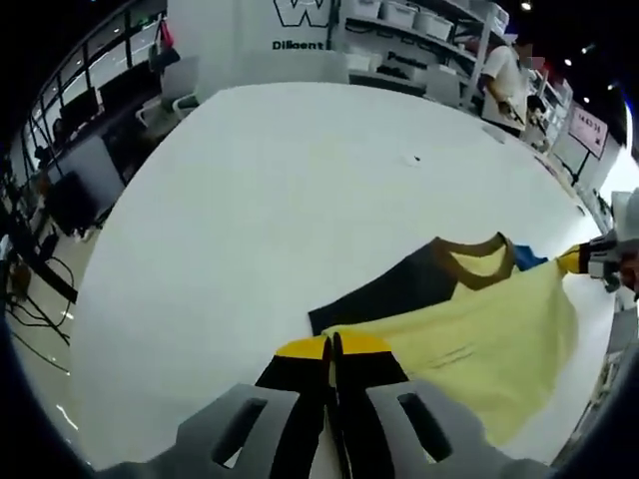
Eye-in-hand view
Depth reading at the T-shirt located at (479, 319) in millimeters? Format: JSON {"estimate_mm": 134}
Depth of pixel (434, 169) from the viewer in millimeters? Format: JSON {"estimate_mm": 299}
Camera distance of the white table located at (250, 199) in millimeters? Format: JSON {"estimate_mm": 219}
